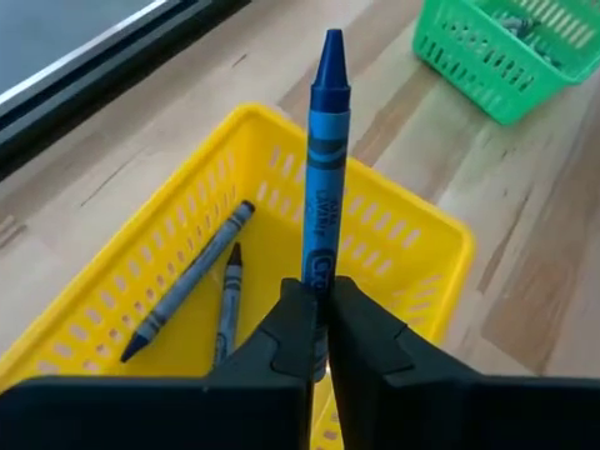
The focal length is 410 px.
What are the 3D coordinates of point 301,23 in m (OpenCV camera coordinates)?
(0.001, -0.144, 0.289)

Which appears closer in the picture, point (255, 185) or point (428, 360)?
point (428, 360)

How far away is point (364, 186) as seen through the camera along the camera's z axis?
17.1 centimetres

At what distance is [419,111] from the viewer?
0.273m

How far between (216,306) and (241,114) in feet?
0.283

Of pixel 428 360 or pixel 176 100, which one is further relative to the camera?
pixel 176 100

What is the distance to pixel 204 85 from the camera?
245mm

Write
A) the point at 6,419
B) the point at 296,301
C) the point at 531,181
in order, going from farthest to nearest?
the point at 531,181 → the point at 296,301 → the point at 6,419

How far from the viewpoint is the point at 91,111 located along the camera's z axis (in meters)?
0.219

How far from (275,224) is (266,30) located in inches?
5.96

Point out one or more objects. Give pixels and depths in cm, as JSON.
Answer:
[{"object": "blue crayon", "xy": [326, 163], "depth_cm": 8.4}, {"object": "yellow bin", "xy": [419, 238], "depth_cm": 17.4}]

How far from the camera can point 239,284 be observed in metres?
0.186

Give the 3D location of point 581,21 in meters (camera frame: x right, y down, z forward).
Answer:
(0.219, -0.158, 0.322)

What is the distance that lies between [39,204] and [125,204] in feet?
0.131

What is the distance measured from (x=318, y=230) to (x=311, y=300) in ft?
0.051

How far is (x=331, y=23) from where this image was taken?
0.296m

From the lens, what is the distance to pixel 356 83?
0.897 feet

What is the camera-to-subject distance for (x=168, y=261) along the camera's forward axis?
0.546ft
